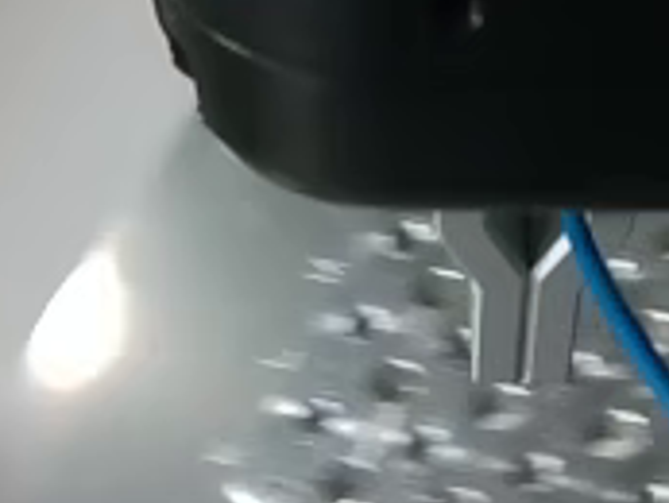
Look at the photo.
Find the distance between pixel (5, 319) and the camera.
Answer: It's roughly 9.6in from the lens.
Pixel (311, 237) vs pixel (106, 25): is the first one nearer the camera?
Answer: yes
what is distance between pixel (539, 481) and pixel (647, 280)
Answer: roughly 1.7in
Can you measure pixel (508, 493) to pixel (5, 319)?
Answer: Estimated: 4.4in.
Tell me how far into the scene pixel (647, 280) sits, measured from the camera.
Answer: Estimated at 7.9in.
